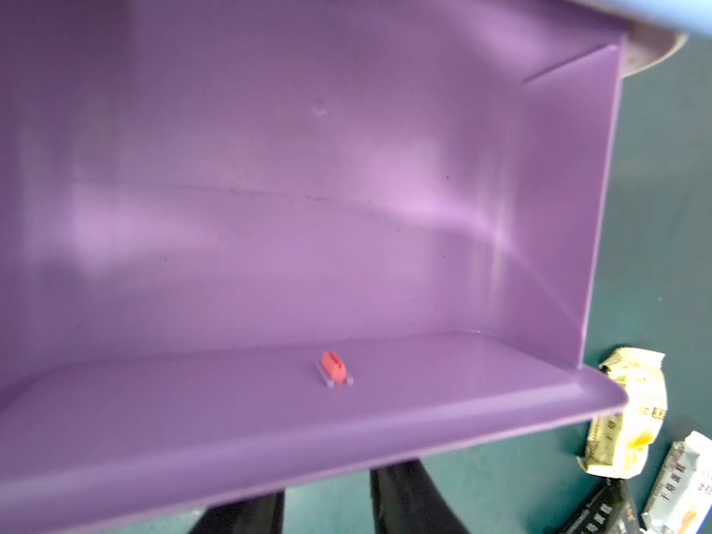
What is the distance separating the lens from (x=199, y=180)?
100mm

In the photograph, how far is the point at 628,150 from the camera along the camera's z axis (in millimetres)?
190

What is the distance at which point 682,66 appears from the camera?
0.654ft

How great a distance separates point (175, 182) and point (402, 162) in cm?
8.8

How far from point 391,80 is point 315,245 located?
6.8 cm

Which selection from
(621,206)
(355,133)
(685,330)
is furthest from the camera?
(685,330)

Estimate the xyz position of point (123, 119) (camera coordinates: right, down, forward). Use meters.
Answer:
(-0.073, -0.044, 0.087)

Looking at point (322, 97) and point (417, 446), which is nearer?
point (417, 446)

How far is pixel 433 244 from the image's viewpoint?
0.450ft

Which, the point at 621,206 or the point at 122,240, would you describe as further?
the point at 621,206

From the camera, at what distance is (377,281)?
0.429 ft

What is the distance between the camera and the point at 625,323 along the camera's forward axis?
20.8cm

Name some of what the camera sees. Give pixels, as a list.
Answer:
- red clip [334, 370]

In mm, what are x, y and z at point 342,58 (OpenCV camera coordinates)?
(-5, -72, 109)

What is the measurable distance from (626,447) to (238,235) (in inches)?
10.09

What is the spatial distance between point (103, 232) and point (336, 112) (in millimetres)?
90

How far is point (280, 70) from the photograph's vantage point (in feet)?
0.338

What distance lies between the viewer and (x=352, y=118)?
0.117m
